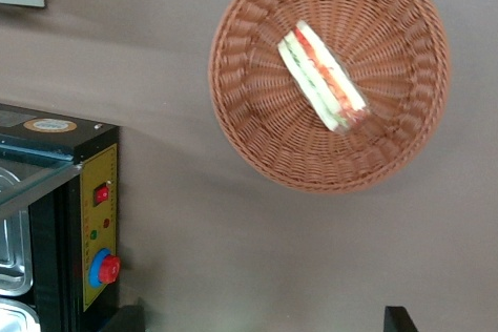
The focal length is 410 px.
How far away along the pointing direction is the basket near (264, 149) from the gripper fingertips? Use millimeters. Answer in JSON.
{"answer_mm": 403}
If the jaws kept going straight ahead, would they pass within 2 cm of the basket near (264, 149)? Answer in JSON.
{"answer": false}
